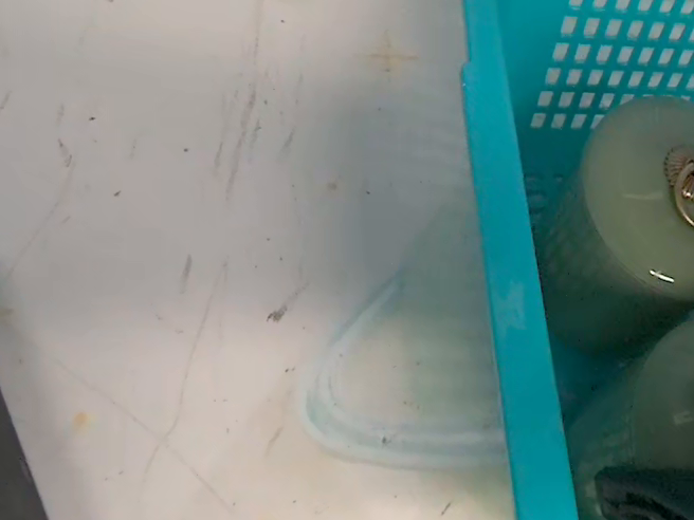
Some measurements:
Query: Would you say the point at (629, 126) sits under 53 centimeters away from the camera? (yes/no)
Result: yes
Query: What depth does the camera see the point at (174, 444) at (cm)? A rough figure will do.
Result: 30
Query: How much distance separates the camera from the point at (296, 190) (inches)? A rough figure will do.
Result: 13
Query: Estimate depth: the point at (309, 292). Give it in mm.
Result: 323
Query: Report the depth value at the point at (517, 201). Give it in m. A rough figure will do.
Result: 0.22
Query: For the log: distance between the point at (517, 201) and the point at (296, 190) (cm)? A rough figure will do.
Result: 14
